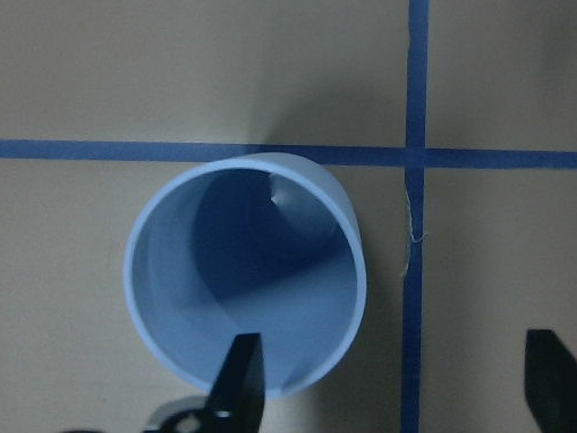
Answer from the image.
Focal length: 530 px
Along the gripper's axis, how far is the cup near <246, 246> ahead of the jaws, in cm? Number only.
10.0
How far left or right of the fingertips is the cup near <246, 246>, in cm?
left: 6.5
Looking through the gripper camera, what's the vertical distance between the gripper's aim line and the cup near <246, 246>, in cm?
up: 0.5
